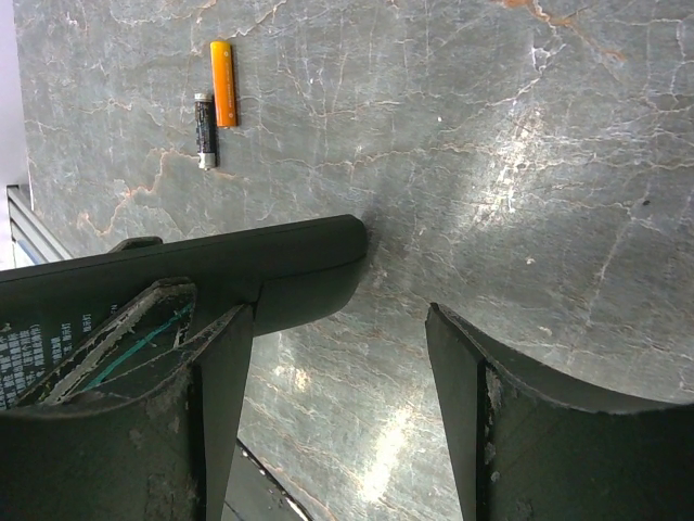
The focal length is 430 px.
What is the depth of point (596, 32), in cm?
12.6
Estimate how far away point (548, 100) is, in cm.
13.8
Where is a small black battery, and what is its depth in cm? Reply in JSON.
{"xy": [203, 100], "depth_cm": 23.8}
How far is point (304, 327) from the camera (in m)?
0.236
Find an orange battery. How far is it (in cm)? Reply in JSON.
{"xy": [220, 49], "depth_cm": 21.9}
